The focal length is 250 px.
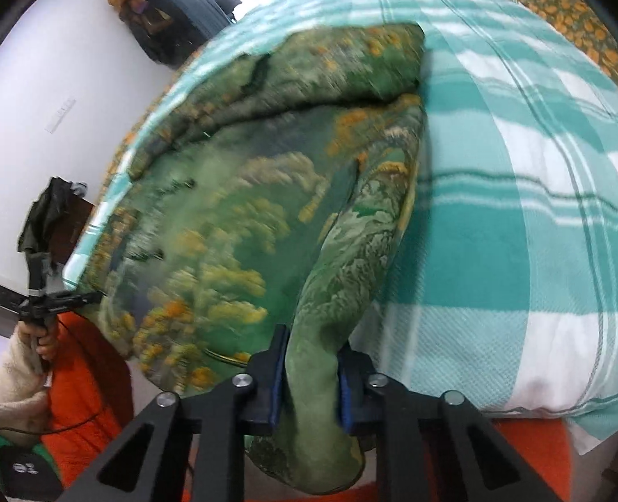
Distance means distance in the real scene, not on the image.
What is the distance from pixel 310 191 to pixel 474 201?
0.122m

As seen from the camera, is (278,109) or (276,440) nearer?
(276,440)

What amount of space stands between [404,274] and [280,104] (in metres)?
0.217

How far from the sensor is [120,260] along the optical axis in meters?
0.274

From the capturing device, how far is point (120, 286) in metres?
0.249

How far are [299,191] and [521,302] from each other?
0.571 feet

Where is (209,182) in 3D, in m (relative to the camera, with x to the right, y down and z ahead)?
(-0.103, -0.073, 0.244)

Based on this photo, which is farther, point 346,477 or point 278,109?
point 278,109

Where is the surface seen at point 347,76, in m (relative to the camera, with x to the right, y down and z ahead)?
(0.038, -0.172, 0.204)

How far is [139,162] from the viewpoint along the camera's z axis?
37.6 cm

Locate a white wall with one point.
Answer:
(67, 83)

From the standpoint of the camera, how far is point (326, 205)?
0.171 meters

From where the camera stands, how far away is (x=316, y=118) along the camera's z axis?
224mm

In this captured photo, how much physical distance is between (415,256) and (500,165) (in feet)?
0.363

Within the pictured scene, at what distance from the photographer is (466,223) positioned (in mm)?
147

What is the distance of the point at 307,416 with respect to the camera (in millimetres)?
73

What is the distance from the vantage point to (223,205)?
0.707 ft

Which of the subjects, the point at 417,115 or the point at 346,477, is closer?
the point at 346,477
